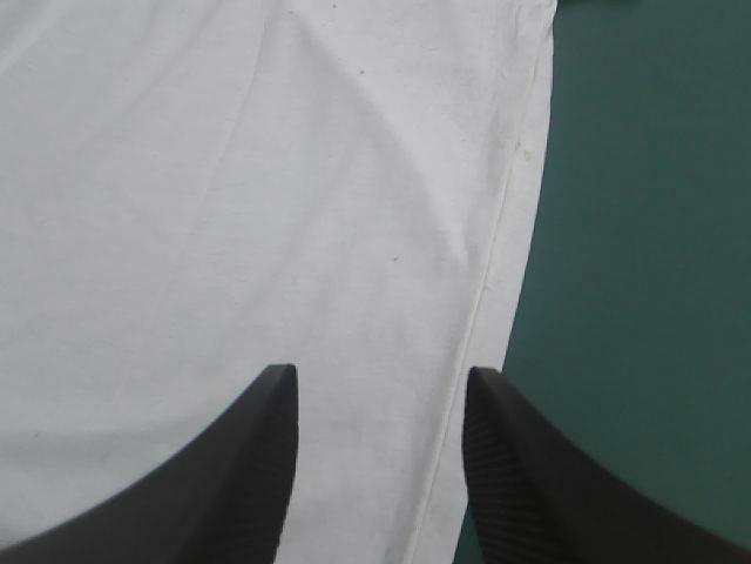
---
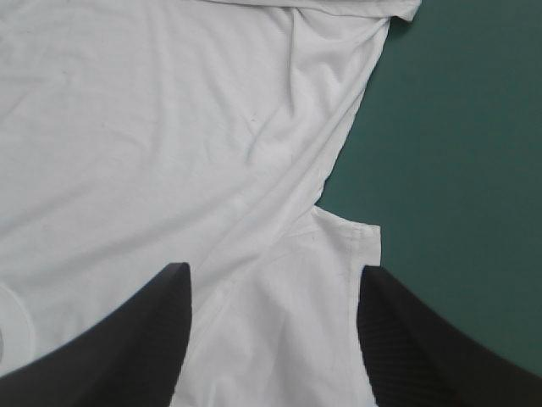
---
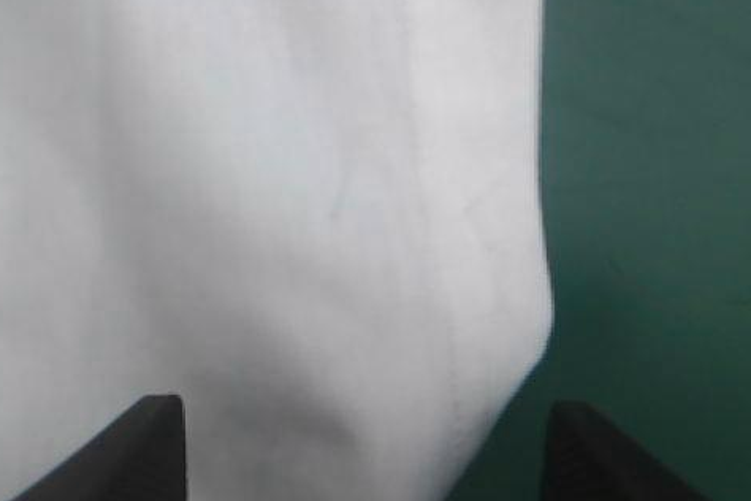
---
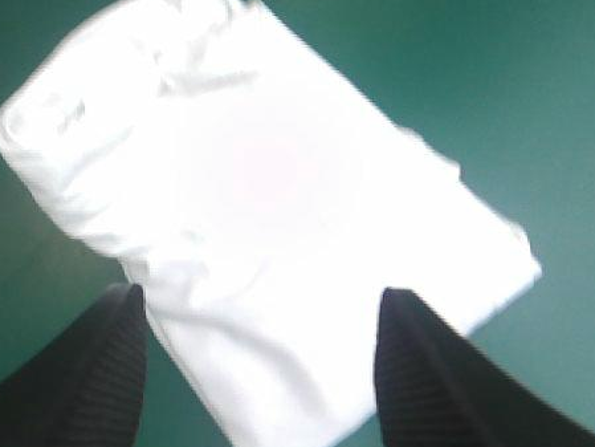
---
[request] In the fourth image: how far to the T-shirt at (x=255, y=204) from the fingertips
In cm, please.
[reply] Looks like 23.4 cm.
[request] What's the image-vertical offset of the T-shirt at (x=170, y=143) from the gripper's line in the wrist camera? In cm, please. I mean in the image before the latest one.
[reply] Move 4.1 cm up.
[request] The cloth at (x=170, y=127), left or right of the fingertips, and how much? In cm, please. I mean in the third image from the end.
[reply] Close to 9.8 cm to the left.
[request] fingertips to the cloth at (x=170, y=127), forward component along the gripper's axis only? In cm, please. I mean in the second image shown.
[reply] Approx. 29.3 cm.
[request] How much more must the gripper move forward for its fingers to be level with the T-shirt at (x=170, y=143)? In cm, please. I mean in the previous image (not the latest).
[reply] About 3.4 cm, forward only.
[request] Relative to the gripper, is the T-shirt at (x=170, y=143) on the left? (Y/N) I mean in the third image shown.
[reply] Y
